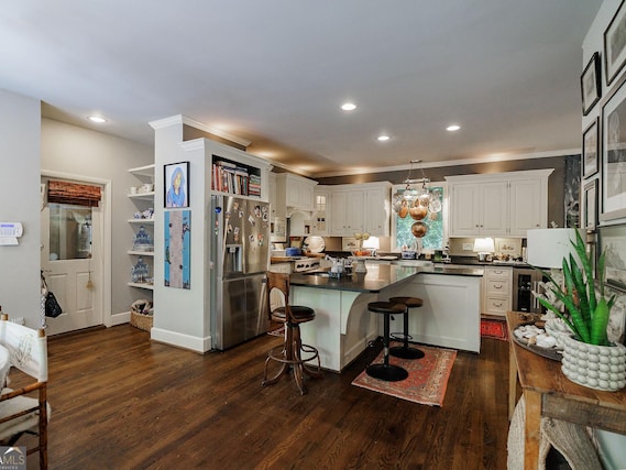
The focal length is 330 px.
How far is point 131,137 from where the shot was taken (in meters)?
4.69

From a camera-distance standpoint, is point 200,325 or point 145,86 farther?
point 200,325

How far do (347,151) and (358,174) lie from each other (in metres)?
1.72

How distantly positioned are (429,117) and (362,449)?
3.38 m

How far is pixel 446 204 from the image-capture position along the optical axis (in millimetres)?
6215

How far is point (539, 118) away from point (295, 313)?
356 centimetres

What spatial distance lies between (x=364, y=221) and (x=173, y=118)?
407 cm

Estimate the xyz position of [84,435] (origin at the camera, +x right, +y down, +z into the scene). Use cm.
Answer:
(-150, 131, 215)

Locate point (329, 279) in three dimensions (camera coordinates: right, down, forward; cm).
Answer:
(16, 44, 332)

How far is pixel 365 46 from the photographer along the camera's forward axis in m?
2.40

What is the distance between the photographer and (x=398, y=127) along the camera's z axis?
4.18 m

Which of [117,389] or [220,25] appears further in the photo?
[117,389]

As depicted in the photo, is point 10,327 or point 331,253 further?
point 331,253

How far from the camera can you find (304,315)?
9.55 ft

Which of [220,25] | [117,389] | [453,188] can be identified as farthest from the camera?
[453,188]

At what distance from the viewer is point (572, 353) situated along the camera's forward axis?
1.33m

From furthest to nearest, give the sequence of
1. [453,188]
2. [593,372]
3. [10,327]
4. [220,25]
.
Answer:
[453,188], [220,25], [10,327], [593,372]

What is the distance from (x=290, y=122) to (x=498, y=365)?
352 cm

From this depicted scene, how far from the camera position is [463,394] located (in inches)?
109

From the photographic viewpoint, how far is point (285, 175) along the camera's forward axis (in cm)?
600

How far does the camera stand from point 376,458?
6.48ft

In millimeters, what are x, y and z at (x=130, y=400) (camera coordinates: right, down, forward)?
(-1454, 1311, 2614)

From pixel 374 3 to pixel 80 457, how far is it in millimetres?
3186
